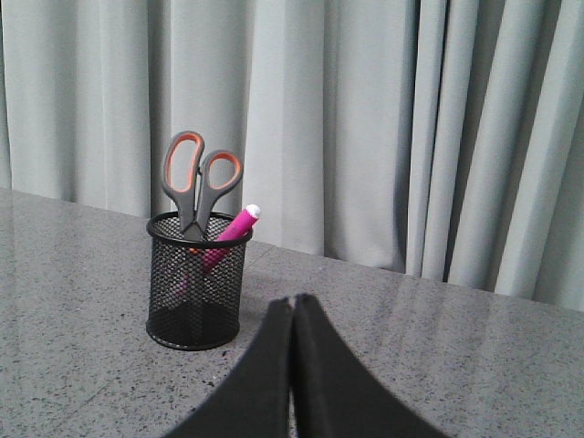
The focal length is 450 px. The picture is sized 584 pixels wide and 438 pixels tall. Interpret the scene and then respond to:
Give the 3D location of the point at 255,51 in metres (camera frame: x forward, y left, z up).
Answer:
(0.605, 0.053, 0.213)

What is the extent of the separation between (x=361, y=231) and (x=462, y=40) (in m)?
0.28

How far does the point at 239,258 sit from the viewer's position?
0.38 metres

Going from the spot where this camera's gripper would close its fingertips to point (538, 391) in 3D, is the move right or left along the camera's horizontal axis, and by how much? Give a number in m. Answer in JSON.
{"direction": "right", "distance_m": 0.201}

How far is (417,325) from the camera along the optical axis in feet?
1.52

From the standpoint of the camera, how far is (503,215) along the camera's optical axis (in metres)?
0.59

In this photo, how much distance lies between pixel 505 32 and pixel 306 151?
0.27 meters

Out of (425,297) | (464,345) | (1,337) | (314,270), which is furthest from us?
(314,270)

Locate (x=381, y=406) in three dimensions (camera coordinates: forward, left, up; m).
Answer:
(0.067, -0.013, -0.029)

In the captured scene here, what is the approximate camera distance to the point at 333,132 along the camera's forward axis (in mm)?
630

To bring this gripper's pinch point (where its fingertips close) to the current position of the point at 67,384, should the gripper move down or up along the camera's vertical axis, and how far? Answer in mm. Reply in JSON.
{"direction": "down", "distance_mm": 91}

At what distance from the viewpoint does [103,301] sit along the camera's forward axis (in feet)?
1.43

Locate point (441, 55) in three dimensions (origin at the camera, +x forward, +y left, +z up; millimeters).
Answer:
(544, -176, 187)

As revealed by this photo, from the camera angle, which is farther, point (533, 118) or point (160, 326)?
point (533, 118)

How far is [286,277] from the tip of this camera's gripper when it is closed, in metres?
0.43

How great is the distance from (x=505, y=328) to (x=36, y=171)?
2.406ft

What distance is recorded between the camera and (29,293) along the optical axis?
0.43 metres

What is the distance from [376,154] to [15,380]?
466 millimetres

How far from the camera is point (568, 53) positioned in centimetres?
49.6

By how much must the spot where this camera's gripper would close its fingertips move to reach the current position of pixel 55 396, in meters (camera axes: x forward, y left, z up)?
(0.186, 0.162, -0.094)

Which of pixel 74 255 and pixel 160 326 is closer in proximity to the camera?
pixel 160 326

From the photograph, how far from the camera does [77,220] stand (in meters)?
0.65

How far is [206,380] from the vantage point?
33.8 cm

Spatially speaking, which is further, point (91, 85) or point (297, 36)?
point (91, 85)

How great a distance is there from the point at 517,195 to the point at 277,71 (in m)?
0.34

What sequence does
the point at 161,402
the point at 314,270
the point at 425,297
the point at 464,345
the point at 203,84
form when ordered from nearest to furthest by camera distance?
the point at 161,402, the point at 464,345, the point at 425,297, the point at 314,270, the point at 203,84

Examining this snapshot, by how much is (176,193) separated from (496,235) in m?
0.42
